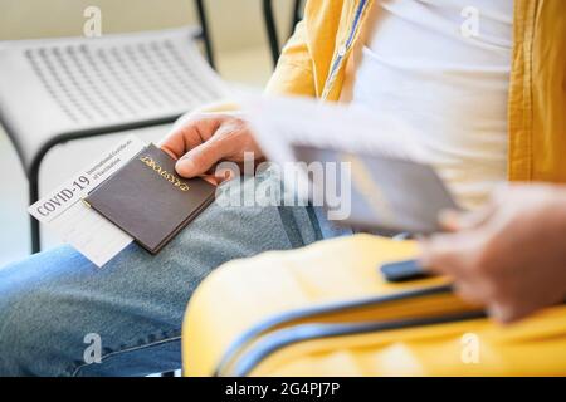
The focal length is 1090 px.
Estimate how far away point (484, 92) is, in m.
1.069
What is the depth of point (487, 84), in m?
1.067
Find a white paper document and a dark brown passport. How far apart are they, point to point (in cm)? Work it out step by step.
White paper document: pixel (327, 128), depth ≈ 89.5 cm
Dark brown passport: pixel (151, 199), depth ≈ 113.3 cm
Gap across the image ≈ 18.2 cm
Depth gap = 113.3 - 89.5 = 23.8 cm
Total distance = √(gap across the image² + depth gap²) = √(18.2² + 23.8²) = 30.0 cm
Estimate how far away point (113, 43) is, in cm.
163.9
